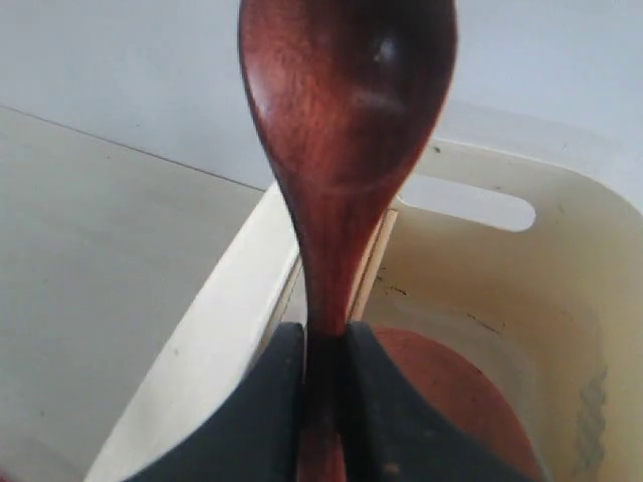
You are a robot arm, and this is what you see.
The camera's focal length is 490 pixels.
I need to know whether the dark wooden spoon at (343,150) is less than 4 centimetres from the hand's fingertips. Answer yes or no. No
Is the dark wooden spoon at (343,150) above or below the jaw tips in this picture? Above
